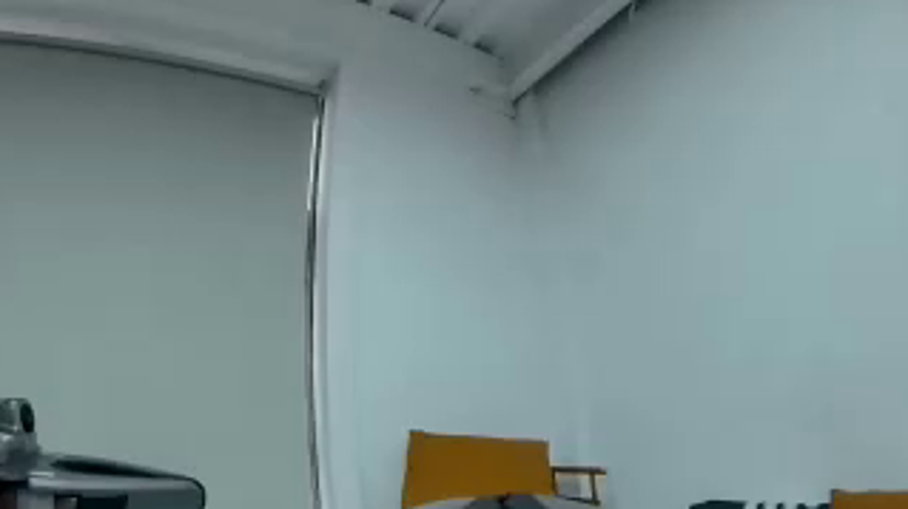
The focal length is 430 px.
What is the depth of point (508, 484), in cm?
144.0
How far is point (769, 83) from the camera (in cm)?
130.4
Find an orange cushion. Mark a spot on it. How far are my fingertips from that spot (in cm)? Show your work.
Where the fingertips would meet: pixel (489, 491), depth ≈ 10.7 cm
Orange cushion: pixel (448, 464), depth ≈ 146.4 cm
Ahead = object depth - fingertip depth = 146.4 - 10.7 = 135.7 cm
Right of the fingertips ≈ -23.4 cm
Down from the fingertips ≈ 57.4 cm
Distance = √(ahead² + right² + down²) = √(135.7² + (-23.4)² + 57.4²) = 149.2 cm
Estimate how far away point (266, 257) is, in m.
1.531
